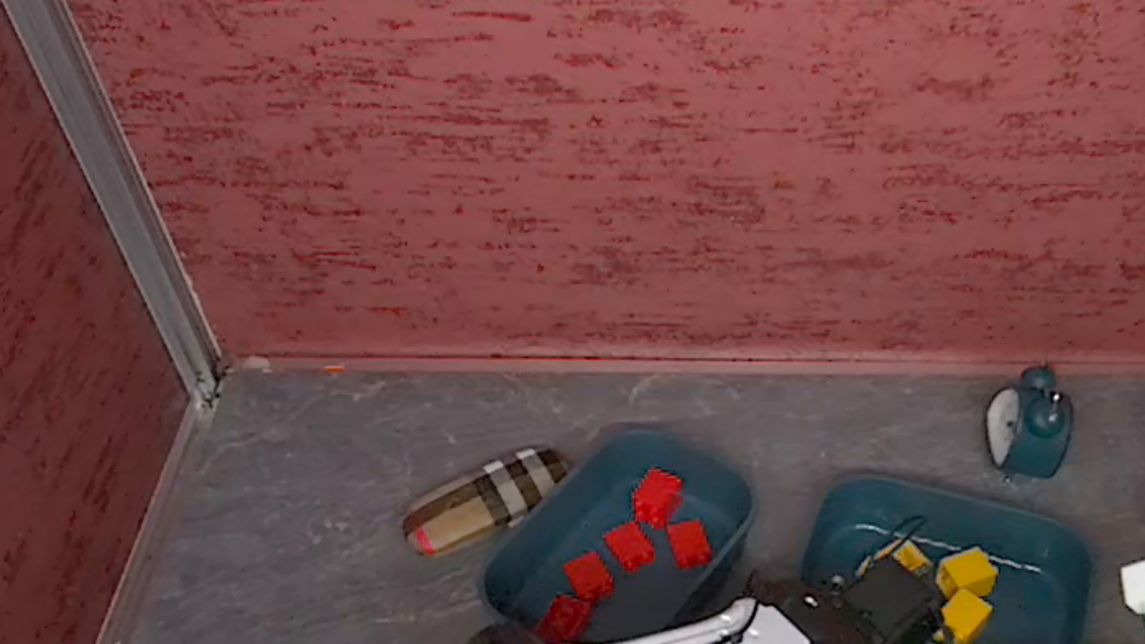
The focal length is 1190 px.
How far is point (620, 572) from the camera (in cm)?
107.5
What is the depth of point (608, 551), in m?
1.087
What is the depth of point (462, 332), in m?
1.252
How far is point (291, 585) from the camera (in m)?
1.073
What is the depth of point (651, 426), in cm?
121.3
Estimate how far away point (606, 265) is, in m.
1.184
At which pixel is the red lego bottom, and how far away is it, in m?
(657, 496), 1.110 m
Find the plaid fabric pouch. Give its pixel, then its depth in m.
(441, 518), 1.091 m
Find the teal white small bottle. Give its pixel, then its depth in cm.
(1029, 421), 110.2 cm
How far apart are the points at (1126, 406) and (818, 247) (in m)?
0.366
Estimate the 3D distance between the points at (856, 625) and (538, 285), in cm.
58.5
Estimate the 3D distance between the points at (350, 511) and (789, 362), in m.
0.480
